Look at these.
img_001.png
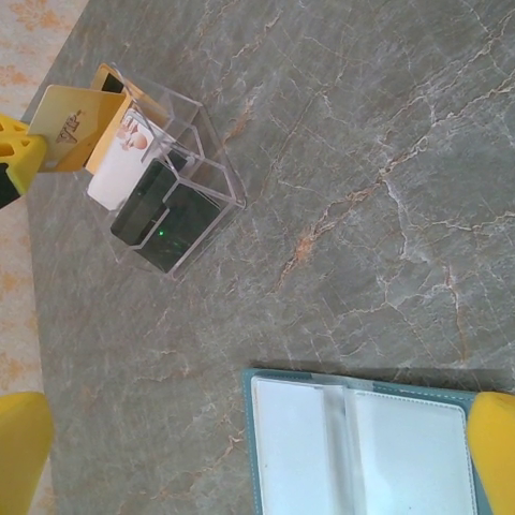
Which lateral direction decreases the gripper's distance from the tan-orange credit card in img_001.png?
left

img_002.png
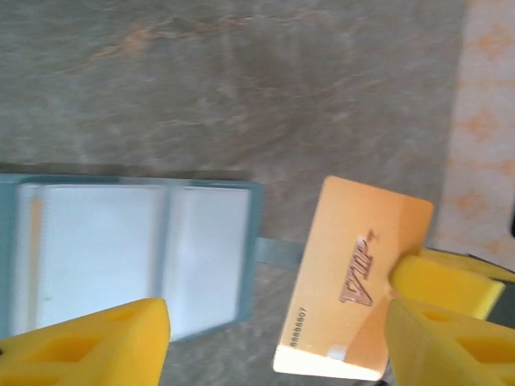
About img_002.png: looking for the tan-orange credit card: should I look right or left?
right

